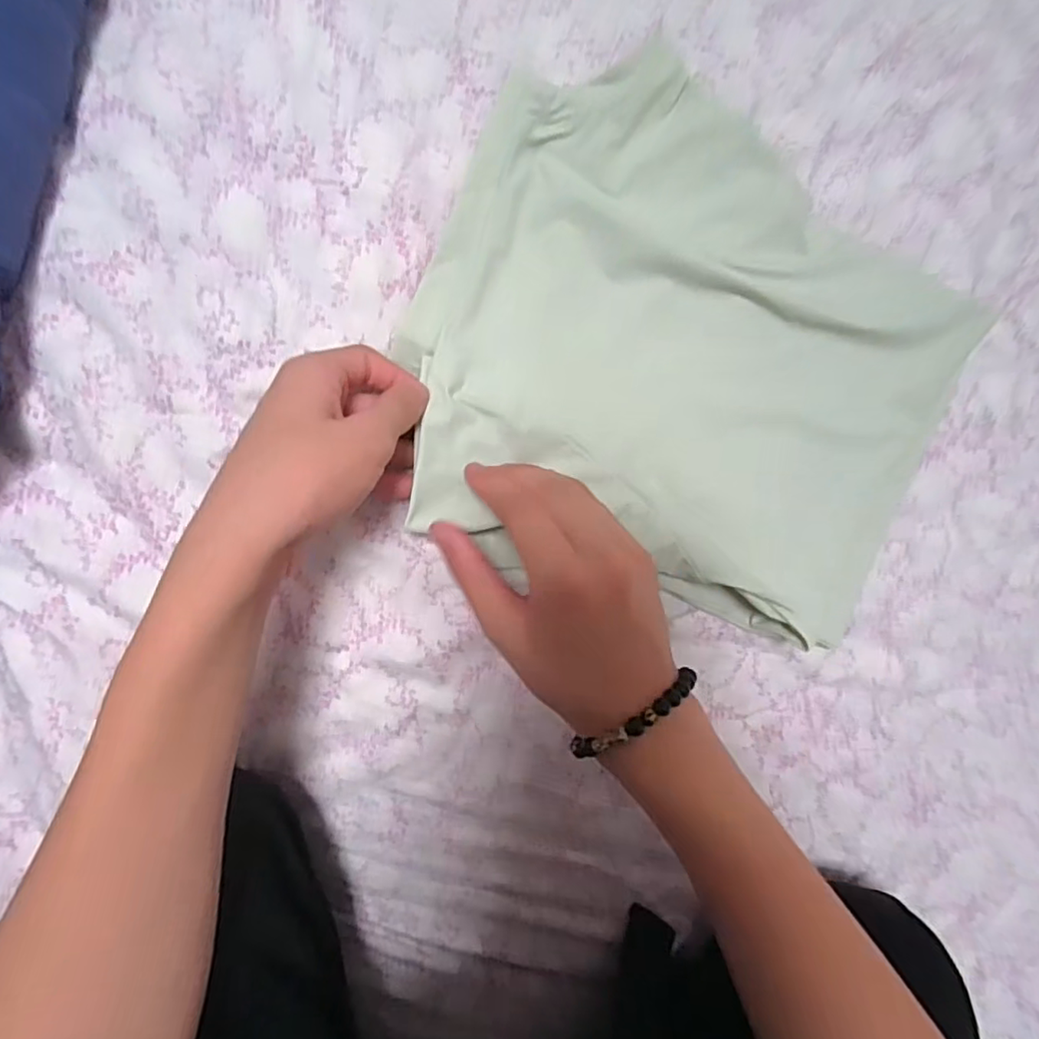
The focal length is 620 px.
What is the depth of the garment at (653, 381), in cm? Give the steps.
Edges: (743, 119), (518, 588)
Real size ≈ 27.1 cm
Size in the image = √((743 − 518)² + (588 − 119)²) = 520 px
Depth = focal length × real size ÷ size in the image = 620 × 27.1 ÷ 520 = 32.3 cm
